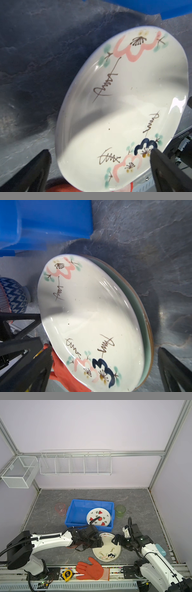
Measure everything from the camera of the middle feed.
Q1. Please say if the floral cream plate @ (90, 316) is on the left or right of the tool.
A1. left

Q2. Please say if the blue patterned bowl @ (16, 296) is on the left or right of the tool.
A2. left

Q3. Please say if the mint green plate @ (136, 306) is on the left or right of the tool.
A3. right

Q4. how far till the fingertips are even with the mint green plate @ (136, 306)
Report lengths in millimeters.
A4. about 23 millimeters

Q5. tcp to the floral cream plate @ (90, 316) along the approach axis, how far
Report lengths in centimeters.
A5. about 6.6 centimeters

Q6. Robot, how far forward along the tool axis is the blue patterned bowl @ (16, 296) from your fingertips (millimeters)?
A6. about 165 millimeters

